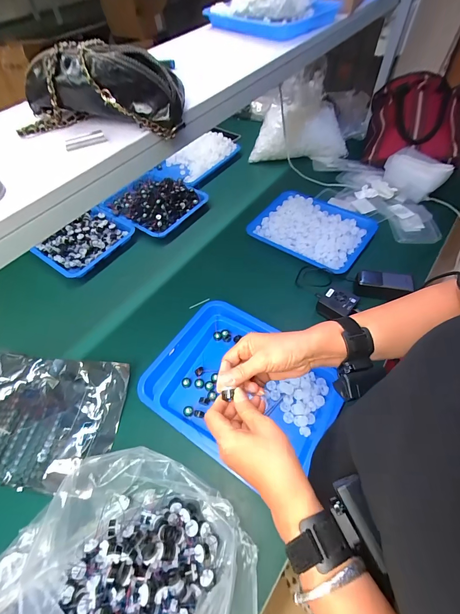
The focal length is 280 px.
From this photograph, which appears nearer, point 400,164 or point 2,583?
point 2,583

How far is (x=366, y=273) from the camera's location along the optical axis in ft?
2.386

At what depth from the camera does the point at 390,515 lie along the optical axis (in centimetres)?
21.9

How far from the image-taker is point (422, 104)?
0.970 m

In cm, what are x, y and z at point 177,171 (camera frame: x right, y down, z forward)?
(-19.2, -49.8, 103.3)

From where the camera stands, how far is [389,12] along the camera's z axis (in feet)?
2.850

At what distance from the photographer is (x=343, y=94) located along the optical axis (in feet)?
3.809

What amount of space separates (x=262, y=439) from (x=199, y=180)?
899 mm

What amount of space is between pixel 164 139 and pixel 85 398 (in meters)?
0.534

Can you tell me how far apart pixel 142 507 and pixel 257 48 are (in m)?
0.989

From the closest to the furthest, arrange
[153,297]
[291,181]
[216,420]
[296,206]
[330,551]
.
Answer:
1. [330,551]
2. [216,420]
3. [153,297]
4. [296,206]
5. [291,181]

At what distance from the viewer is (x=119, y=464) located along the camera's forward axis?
0.506 metres

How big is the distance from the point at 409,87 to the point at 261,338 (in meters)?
1.063

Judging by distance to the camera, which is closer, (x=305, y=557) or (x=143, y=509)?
(x=305, y=557)

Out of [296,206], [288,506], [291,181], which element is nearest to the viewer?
[288,506]

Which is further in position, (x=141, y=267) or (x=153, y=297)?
(x=141, y=267)

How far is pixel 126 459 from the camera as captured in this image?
1.664ft

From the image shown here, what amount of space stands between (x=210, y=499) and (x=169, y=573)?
107 mm

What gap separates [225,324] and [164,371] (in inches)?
7.01

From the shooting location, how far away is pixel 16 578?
41.1 centimetres

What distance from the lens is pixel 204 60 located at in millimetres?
787

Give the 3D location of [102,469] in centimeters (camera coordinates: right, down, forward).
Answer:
(-21.8, 27.8, 48.3)

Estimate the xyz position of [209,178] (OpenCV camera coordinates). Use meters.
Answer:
(-0.072, -0.451, 0.992)
